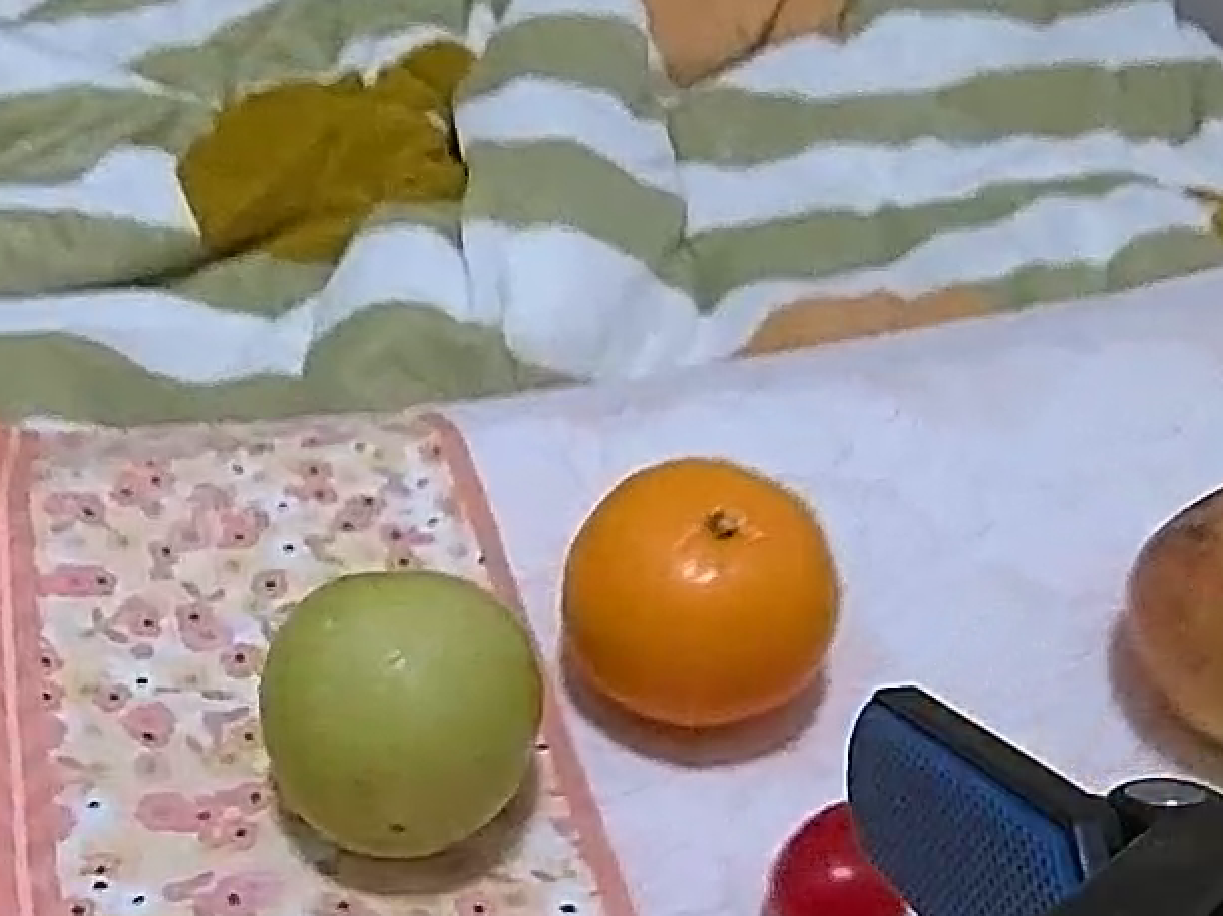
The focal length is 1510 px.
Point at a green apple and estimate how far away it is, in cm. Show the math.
Pixel: (399, 712)
Opposite edges: (402, 568), (402, 862)
Size in pixels = 862 − 568 = 294 px
Real size ≈ 5.6 cm
Depth = focal length × real size ÷ size in pixels = 1510 × 5.6 ÷ 294 = 28.8 cm
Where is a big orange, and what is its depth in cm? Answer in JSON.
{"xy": [700, 592], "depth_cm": 29.1}
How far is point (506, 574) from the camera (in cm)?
34.6
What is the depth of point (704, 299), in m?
0.745
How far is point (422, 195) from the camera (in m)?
0.750
